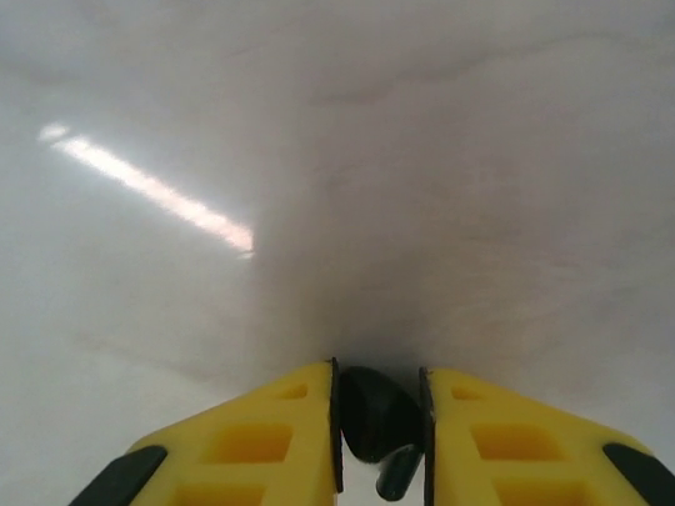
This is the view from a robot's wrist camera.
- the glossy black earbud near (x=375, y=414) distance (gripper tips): 0.007 m
